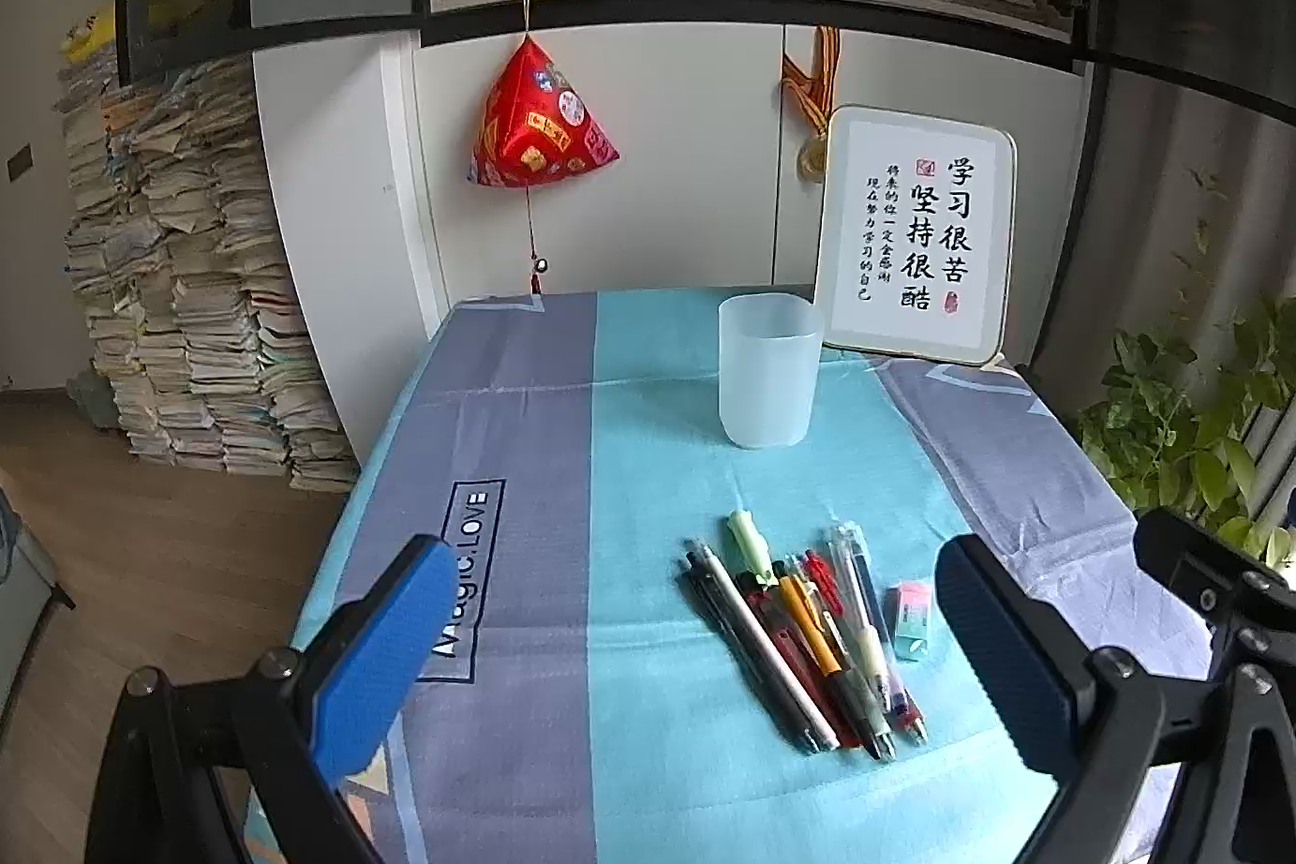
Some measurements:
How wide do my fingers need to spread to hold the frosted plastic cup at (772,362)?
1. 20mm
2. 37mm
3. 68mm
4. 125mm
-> 3
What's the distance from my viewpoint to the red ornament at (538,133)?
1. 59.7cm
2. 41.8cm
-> 1
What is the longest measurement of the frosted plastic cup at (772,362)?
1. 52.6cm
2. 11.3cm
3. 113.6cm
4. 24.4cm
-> 2
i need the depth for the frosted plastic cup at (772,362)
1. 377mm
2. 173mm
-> 1
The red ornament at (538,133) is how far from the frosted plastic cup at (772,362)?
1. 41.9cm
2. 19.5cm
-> 1
